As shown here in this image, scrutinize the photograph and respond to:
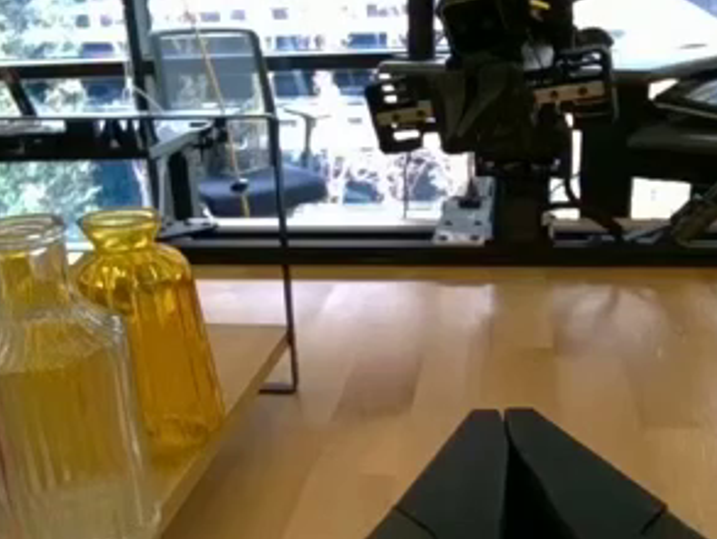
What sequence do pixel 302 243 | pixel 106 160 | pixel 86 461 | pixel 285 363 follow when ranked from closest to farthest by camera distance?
1. pixel 86 461
2. pixel 285 363
3. pixel 302 243
4. pixel 106 160

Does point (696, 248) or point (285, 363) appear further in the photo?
point (696, 248)

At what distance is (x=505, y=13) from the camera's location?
55.7cm

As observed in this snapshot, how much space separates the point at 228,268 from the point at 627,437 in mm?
432

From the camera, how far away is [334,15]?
2766 millimetres

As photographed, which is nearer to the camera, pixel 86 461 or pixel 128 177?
pixel 86 461

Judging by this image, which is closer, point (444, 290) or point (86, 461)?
point (86, 461)

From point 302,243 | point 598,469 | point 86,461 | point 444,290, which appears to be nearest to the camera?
point 598,469

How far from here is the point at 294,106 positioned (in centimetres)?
288.3

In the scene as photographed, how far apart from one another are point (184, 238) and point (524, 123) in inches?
14.85

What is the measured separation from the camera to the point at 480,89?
547mm

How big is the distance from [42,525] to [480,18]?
0.436 metres

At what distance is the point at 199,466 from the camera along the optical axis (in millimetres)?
363

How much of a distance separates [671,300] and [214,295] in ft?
1.240

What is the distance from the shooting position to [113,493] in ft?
0.979

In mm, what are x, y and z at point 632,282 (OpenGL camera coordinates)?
(234, -12, -660)

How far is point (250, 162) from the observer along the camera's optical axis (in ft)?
9.084

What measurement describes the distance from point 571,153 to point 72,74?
98.60 inches

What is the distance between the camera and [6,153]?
1.969m

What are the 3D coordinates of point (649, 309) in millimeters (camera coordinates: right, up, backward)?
(228, -32, -605)

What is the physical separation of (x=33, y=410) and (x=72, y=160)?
185.0 centimetres

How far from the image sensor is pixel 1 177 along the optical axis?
2235 mm

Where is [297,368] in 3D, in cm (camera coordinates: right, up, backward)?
(-3.9, -6.5, -52.0)
